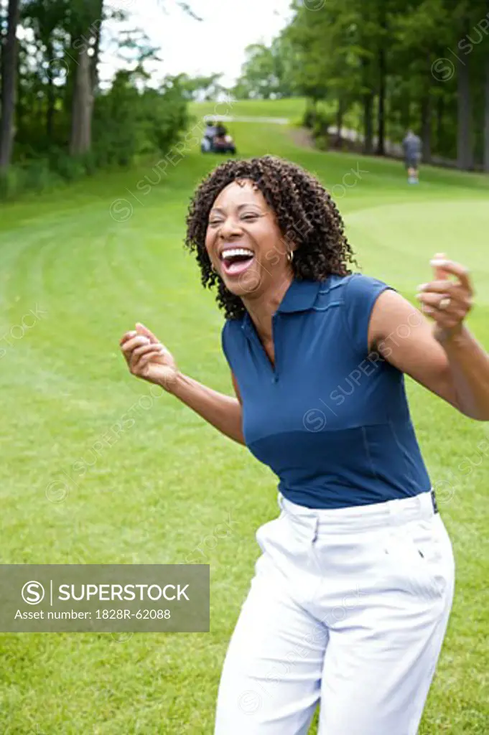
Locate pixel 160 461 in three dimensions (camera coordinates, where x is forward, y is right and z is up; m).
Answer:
(7.34, -0.61, -0.68)

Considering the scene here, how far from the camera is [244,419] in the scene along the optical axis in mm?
2916

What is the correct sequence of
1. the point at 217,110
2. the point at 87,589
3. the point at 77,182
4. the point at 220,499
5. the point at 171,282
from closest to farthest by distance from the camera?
the point at 87,589 → the point at 220,499 → the point at 171,282 → the point at 77,182 → the point at 217,110

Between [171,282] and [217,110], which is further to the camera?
[217,110]

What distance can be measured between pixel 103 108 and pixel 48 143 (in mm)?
2636

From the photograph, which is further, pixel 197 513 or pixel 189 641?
pixel 197 513

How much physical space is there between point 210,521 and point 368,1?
41.6 meters

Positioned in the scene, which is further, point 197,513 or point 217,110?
point 217,110

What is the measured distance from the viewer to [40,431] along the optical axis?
8.12 meters

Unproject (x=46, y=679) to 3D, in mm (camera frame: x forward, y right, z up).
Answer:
(4613, -906, -1426)

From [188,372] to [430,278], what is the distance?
16.4ft

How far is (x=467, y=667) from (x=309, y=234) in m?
2.54

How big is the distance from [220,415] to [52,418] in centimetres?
522

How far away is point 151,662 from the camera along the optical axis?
4758 mm

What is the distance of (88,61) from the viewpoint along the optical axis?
1321 inches

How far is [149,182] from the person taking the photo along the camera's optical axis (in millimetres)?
30125

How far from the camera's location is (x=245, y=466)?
7.22 metres

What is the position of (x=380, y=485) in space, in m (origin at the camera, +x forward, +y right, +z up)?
(2.71, 0.37, -0.32)

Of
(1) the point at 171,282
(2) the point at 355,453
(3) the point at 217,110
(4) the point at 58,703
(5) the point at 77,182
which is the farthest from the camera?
(3) the point at 217,110

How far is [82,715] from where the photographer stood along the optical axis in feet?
14.3

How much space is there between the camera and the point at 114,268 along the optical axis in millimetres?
15172

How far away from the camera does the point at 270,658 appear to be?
109 inches

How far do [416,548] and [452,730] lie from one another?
6.05 feet
